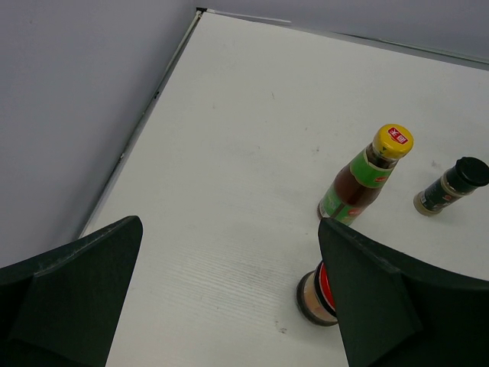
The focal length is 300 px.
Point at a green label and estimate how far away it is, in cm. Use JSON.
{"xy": [370, 176], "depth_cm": 29.4}
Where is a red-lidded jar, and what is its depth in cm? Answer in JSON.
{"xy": [313, 294], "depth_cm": 29.4}
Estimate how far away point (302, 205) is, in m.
0.437
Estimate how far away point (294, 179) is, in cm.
45.6
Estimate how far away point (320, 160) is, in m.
0.472
